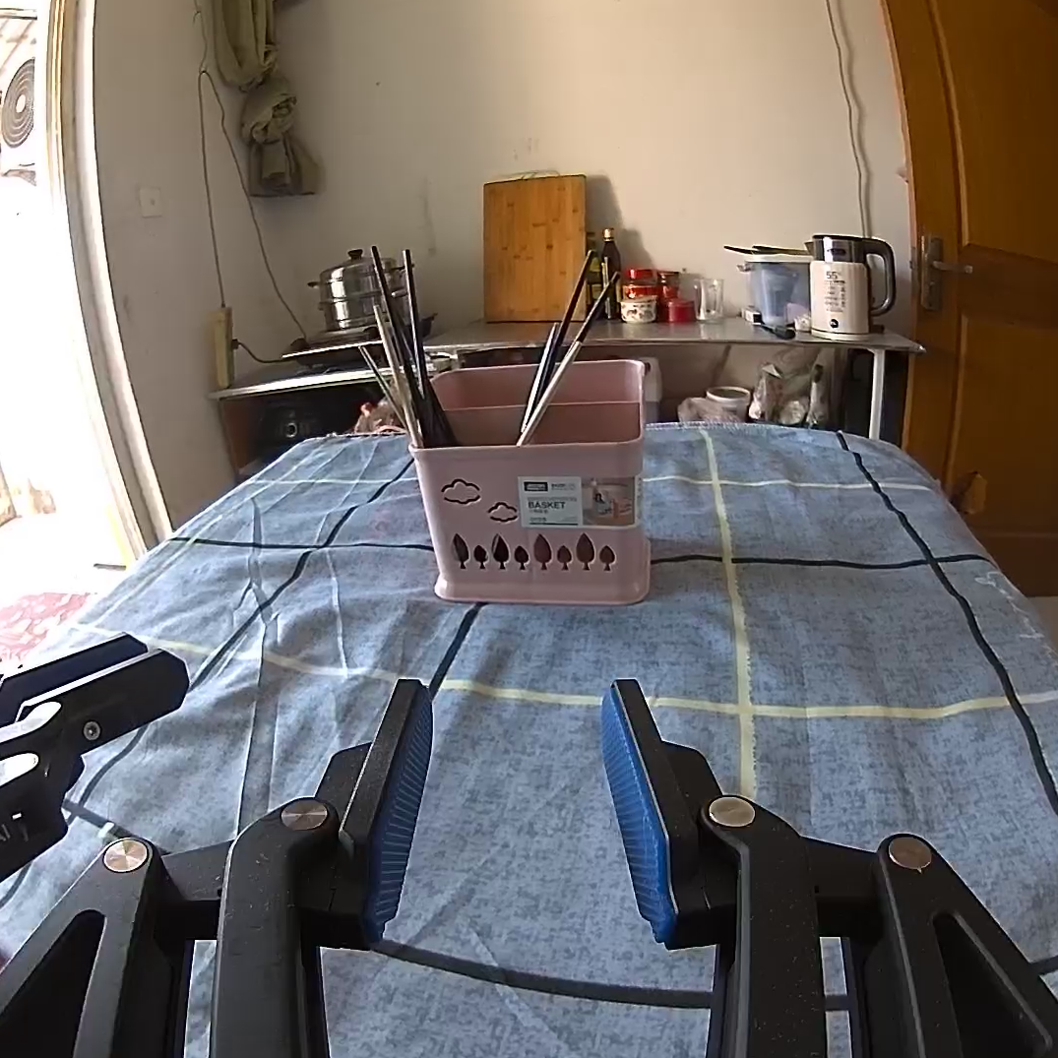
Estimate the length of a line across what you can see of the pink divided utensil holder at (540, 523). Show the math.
True span ≈ 14.0 cm
Edges: (419, 487), (640, 481)
Apparent span = √((640 − 419)² + (487 − 481)²) = 221 px
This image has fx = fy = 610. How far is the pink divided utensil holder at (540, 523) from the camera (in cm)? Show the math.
Distance from the camera = focal length × true span / apparent span = 610 × 14.0 / 221 = 38.6 cm
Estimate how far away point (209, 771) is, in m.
0.28
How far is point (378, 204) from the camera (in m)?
1.68
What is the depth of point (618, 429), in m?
0.39
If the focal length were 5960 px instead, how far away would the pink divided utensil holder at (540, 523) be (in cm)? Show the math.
Distance from the camera = focal length × true span / apparent span = 5960 × 14.0 / 221 = 377.6 cm
